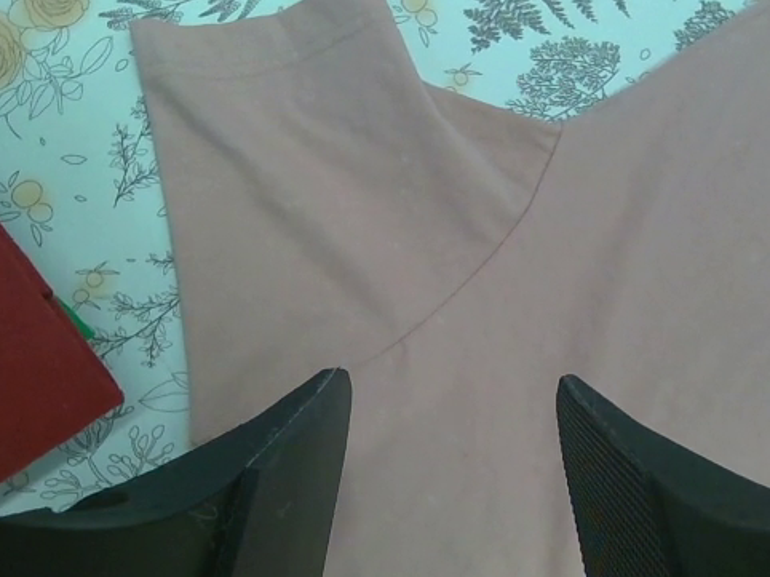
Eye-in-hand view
Q: Does the TCP fall short of the floral cloth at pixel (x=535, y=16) after 0.1 m along its heading?
A. No
B. Yes
A: B
Q: Would you say the floral cloth is left or right of the gripper?
A. right
B. left
A: A
